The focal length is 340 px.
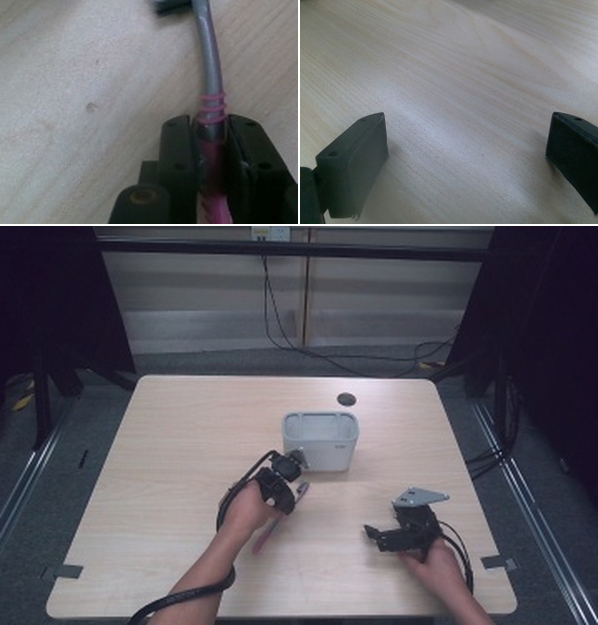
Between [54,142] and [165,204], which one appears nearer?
[165,204]

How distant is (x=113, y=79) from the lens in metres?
0.109

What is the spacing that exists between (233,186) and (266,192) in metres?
0.013

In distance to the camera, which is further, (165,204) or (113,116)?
(113,116)

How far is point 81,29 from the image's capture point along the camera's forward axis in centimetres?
10.8

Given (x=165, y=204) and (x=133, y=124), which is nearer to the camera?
(x=165, y=204)

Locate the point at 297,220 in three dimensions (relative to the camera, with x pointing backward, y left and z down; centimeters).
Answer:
(-6.2, -2.9, 2.1)

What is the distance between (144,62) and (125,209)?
0.185 feet

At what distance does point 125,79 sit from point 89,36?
0.018 m

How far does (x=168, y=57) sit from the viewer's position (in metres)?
0.110

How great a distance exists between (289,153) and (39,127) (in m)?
0.083

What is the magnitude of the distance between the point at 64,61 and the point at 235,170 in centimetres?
6.3

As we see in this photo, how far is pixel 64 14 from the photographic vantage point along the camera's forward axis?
108mm

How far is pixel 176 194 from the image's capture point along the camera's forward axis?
0.072 meters

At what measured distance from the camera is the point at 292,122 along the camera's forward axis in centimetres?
11.0

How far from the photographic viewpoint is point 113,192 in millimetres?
112

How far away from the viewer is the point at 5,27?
108mm

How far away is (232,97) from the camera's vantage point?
109 millimetres

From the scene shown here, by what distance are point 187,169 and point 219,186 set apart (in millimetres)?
23

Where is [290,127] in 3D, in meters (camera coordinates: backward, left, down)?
(-0.110, -0.048, 0.005)

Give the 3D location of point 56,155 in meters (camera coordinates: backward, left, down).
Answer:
(-0.110, 0.030, 0.014)
